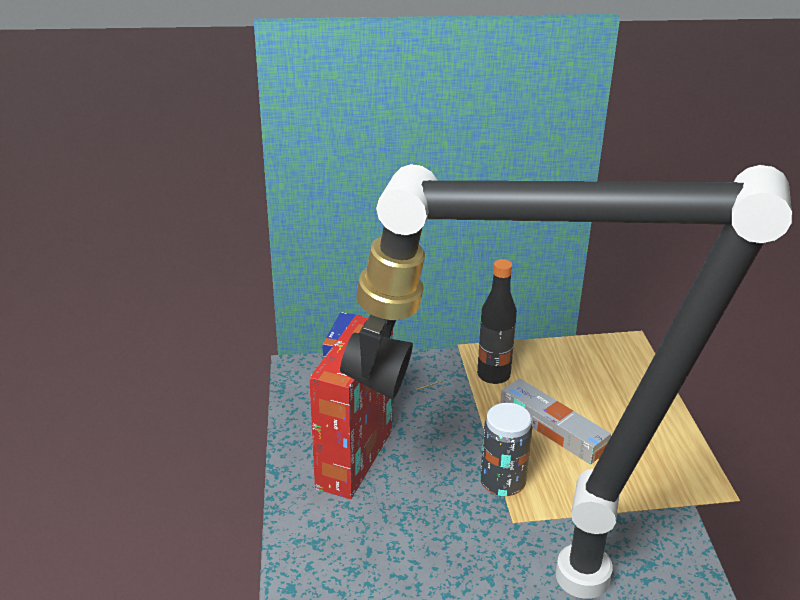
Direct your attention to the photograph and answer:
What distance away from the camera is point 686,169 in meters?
4.36

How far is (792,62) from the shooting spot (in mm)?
5446

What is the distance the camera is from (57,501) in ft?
8.78

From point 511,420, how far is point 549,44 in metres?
0.78

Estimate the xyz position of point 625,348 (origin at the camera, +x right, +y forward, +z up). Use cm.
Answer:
(41.9, 183.3, -9.0)

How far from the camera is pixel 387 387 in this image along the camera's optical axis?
4.077ft

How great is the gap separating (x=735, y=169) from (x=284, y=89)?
9.916ft

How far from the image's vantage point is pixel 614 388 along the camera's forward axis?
173.7cm

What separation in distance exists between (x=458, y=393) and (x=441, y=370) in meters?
0.07

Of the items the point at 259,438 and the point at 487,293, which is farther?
the point at 259,438

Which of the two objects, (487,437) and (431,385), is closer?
(487,437)

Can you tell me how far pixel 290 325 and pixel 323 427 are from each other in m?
0.76

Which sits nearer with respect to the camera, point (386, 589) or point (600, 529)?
point (600, 529)

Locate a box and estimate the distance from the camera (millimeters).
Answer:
(558, 421), 1604 millimeters

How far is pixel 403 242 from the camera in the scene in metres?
1.13

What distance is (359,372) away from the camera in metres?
1.25

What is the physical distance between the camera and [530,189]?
1065 millimetres

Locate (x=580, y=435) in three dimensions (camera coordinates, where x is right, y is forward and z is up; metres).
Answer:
(0.288, 1.577, -0.216)
